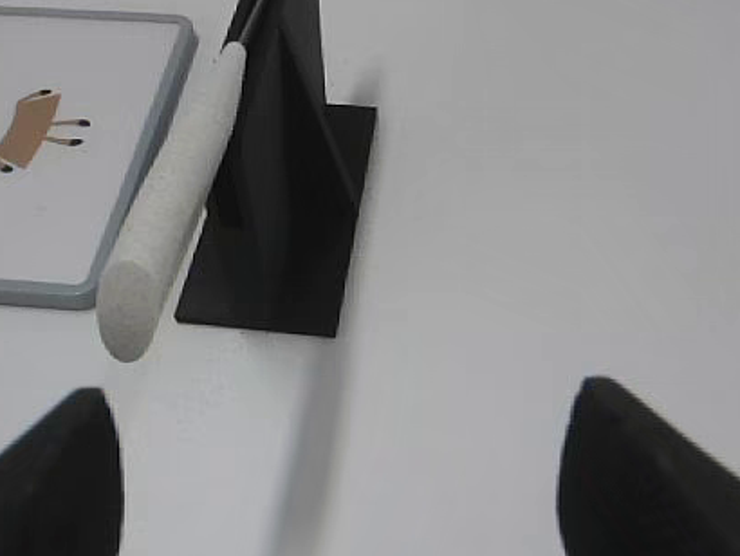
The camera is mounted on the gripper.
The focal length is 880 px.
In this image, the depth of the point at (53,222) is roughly 447 mm.
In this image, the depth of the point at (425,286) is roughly 426 mm.
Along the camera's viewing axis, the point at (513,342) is 406 mm out.
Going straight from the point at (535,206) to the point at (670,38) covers 159 mm.
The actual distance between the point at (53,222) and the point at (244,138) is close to 166 mm.
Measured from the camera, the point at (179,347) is 408 mm away.
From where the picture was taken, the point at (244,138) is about 329 mm away.
